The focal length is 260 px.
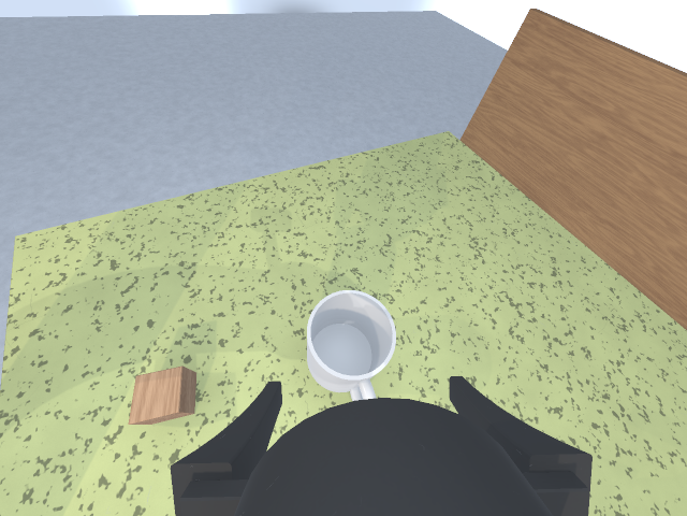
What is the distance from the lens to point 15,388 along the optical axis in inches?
8.94

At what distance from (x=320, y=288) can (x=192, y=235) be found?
7.16 inches

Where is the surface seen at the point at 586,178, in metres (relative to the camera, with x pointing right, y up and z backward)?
(0.417, 0.135, -0.440)

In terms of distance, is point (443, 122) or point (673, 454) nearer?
point (673, 454)

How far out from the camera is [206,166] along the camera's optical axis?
1.74 m

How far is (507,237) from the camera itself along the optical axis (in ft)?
1.32

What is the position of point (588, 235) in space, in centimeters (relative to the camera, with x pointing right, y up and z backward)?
(44.5, 4.0, -46.6)

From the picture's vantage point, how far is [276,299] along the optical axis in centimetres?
30.1

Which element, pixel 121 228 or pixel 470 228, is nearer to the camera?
pixel 121 228

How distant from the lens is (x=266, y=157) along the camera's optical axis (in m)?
1.86

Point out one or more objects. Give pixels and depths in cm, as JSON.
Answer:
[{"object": "mug", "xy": [349, 342], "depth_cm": 28.0}, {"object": "block", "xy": [163, 396], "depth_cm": 20.8}]

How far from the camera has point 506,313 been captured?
12.88 inches

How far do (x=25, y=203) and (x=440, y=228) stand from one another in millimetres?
2164

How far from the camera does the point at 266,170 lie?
178.3 cm

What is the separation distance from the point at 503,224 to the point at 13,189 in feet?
7.82

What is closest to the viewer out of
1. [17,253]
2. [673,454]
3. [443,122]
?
[673,454]

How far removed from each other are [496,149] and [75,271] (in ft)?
2.40

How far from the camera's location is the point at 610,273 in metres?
0.39
